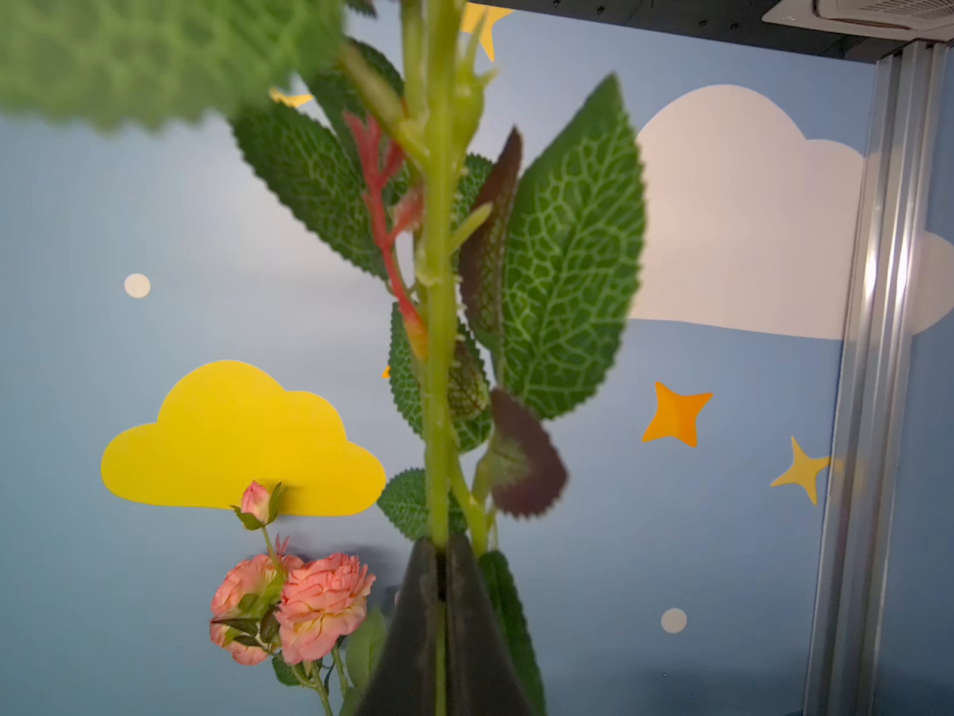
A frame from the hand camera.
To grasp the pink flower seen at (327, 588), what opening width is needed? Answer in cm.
6.0 cm
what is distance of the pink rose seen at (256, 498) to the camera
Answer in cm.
32.4 cm
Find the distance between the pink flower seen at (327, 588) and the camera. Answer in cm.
29.0 cm
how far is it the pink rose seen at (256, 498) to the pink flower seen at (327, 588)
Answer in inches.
3.5 in
